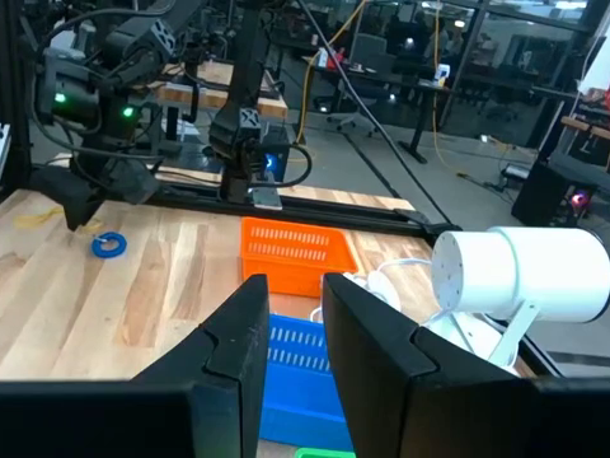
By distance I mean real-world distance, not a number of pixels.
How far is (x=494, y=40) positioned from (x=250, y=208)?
4114 millimetres

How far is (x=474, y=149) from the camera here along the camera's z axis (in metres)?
4.73

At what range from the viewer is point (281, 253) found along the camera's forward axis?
624 mm

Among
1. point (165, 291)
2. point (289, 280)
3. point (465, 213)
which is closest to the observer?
point (165, 291)

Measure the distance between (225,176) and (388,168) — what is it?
3312 millimetres

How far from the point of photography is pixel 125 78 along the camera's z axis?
1.519 feet

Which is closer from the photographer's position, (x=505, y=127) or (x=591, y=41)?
(x=591, y=41)

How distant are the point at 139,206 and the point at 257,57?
1.008 feet

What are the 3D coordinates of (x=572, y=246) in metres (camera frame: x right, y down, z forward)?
(0.280, 0.018, 0.464)

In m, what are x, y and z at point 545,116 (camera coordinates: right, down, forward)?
(2.379, -1.119, 4.345)

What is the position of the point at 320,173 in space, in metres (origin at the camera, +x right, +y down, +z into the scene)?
(0.119, -0.445, 3.375)

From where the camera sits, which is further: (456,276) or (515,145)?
(515,145)

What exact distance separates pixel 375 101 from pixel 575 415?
15.217ft

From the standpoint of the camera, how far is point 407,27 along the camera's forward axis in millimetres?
3873

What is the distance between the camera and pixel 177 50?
50.9 cm

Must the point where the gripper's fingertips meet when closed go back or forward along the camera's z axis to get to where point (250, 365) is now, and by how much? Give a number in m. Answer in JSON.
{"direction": "back", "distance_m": 0.042}

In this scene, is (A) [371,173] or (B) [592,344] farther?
(A) [371,173]

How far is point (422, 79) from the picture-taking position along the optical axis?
3983 millimetres

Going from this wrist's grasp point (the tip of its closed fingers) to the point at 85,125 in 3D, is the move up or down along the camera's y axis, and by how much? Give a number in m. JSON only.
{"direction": "up", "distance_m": 0.143}

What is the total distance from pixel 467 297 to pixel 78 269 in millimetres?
458

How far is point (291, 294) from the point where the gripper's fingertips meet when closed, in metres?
0.45

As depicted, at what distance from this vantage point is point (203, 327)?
74 millimetres

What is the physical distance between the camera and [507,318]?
1.564ft

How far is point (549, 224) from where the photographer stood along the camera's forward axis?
3.37m

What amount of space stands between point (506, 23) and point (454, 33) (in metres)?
0.46

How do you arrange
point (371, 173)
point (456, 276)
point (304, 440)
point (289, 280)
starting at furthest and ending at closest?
point (371, 173), point (289, 280), point (456, 276), point (304, 440)

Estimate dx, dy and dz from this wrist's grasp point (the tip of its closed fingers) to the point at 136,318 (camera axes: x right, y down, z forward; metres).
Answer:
(-0.187, 0.081, 0.337)
